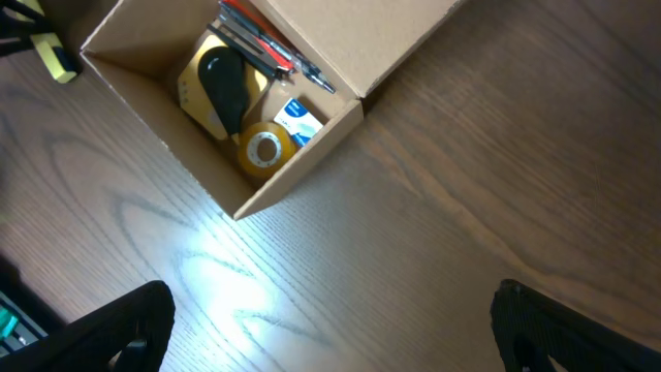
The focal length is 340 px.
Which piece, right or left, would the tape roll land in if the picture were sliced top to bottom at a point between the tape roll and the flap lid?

left

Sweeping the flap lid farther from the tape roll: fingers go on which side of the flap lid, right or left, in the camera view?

left

